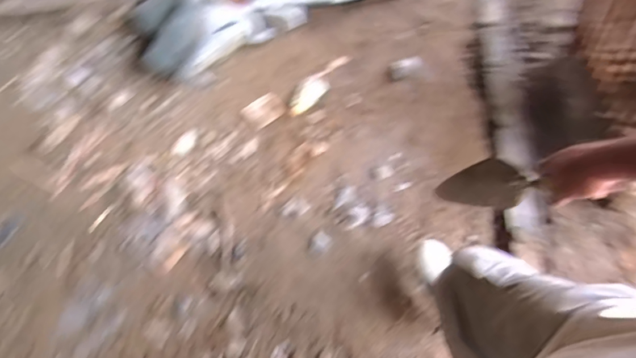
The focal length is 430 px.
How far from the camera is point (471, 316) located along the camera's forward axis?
783mm

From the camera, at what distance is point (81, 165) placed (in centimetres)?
154.7

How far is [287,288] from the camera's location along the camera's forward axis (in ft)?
4.446

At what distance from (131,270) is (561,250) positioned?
1.365m

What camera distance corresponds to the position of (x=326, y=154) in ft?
4.990

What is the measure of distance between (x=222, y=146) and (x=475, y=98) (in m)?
0.921

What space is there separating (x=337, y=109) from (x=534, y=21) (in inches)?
35.52

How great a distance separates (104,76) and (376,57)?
3.533 ft

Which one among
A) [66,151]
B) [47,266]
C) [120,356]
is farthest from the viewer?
[66,151]

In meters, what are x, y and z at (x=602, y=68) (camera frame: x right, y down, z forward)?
(0.961, -0.373, 1.466)

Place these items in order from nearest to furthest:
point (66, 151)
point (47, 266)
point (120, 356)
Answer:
point (120, 356), point (47, 266), point (66, 151)

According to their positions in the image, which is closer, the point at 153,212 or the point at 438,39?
the point at 153,212

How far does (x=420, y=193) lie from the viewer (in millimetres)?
1445

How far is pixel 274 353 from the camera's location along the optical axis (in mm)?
1276

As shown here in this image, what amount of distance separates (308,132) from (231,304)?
2.105 ft

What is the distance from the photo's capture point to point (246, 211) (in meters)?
1.457

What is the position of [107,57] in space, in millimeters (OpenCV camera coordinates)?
(-843, -484, 1735)

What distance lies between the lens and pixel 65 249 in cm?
144.2

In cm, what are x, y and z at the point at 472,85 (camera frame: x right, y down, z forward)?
(56.9, -34.3, 159.6)

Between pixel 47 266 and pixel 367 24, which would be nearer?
pixel 47 266

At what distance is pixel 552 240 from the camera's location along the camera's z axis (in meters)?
1.373

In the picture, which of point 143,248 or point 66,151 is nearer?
point 143,248

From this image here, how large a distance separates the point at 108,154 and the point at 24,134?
1.170ft
